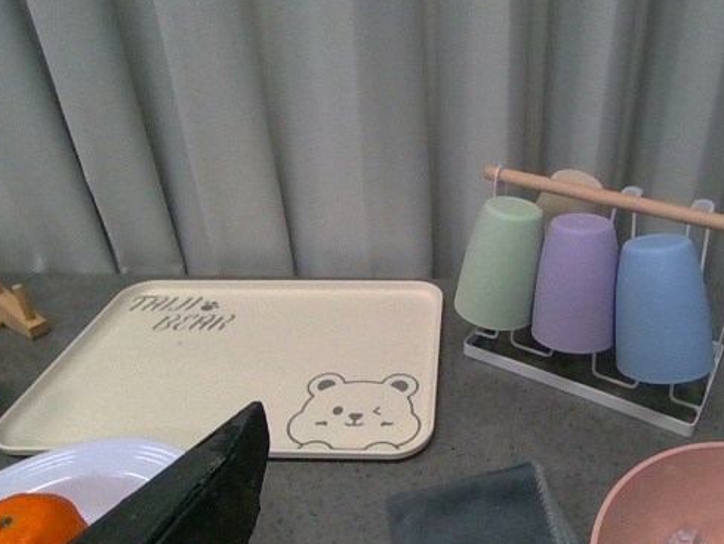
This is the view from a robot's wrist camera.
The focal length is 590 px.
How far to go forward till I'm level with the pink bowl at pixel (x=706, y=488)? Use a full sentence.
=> The forward distance from the fingertips along the gripper's axis to the pink bowl is 18.3cm.
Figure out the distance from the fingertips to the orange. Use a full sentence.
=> The orange lies roughly 38.4cm from the fingertips.
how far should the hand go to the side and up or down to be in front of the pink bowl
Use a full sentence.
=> In the plane normal to the approach direction, the tool must move to align with the pink bowl by 15.3cm to the right and 22.9cm down.
